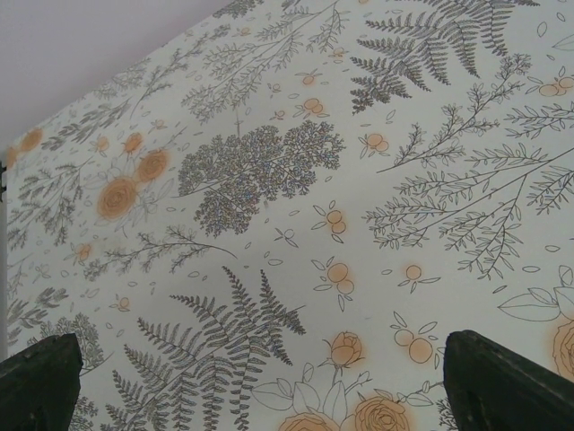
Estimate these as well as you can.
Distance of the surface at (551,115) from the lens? 24.1 centimetres
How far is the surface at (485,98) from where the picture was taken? 25.8 centimetres
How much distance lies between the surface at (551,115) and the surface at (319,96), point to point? 14.6 centimetres
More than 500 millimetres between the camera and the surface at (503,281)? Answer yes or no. no
